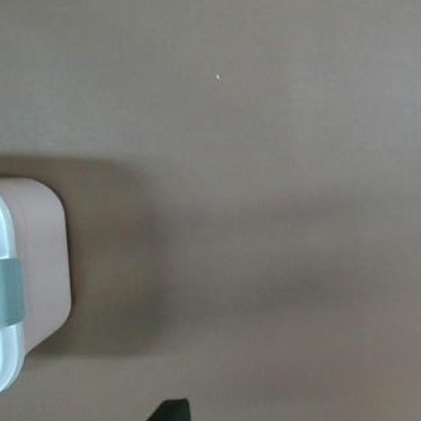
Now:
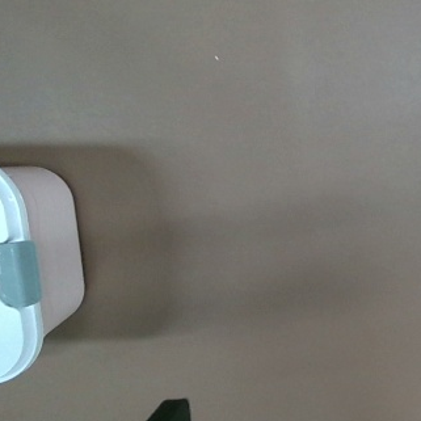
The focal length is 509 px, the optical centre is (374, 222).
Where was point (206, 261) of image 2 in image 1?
[197, 282]
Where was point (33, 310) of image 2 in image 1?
[15, 329]
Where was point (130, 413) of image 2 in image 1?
out of view
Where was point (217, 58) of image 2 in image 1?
[218, 77]
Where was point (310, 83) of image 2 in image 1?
[311, 106]
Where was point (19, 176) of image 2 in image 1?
[8, 189]
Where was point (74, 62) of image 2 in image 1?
[72, 74]
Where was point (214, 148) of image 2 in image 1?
[211, 168]
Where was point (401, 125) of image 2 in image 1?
[403, 153]
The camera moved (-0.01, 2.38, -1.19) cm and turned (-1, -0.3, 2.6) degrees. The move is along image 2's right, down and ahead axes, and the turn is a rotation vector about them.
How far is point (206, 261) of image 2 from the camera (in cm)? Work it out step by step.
Match in image 1: (197, 282)
Lens distortion: small
Corrected for the turn = (197, 282) rotated by (1, 0.3, -2.6) degrees = (203, 281)
Disparity in y = 281 - 261 = 20 px
Pixels from centre = 281 - 222 = 59 px
Depth = (focal length × move down - pixels from centre × move ahead) / disparity = (509 × 2.38 - 59 × (-1.19)) / 20 = (1211.42 - (-70.21)) / 20 = 1281.63 / 20 = 64.1 cm
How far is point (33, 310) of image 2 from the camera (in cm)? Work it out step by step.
Match in image 1: (15, 329)
Lens distortion: too large to triangulate
Depth ≈ 50.5 cm
